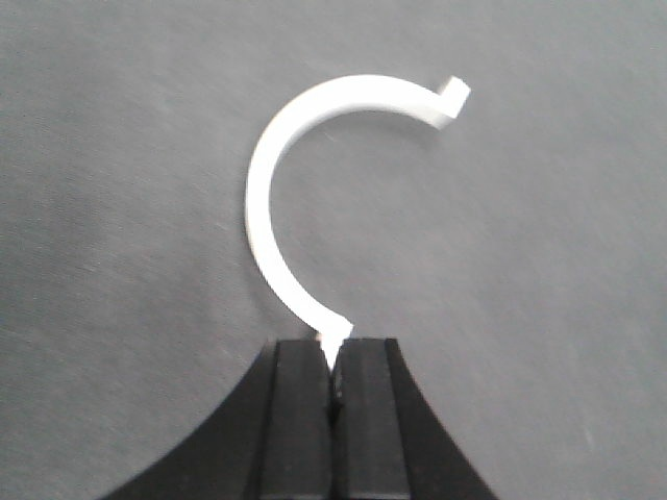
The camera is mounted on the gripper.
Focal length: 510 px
**How much more remote from the camera is the spot at 583,80 than the spot at 400,314?**
2.7 in

**Find the real distance, not the image one, between the spot at 583,80 and the spot at 158,354.**
13.2 in

**Tell me the distance from the viewpoint to the spot at 169,403.**
10.4 in

**Between the spot at 34,25 and the spot at 50,416, which is nearer the lens?**
the spot at 50,416

**What's the camera depth reading for the spot at 98,342?**
10.5 in

**The spot at 158,354: less than 8.5 in from camera?**
no

